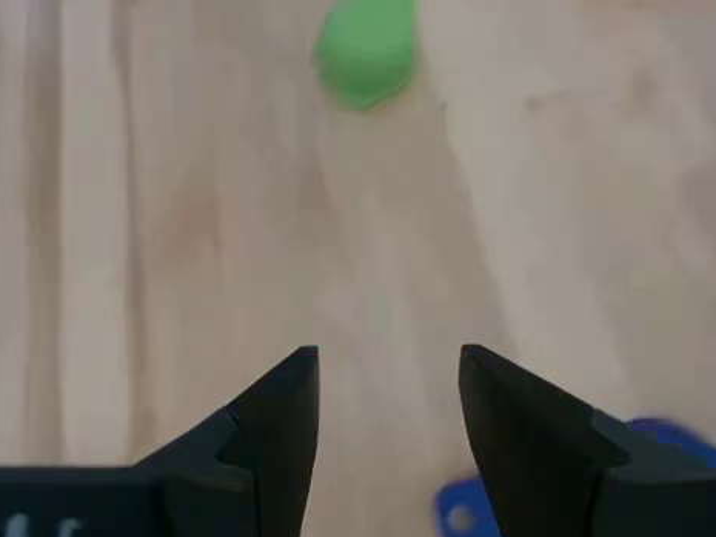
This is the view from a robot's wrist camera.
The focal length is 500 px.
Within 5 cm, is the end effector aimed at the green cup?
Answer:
No
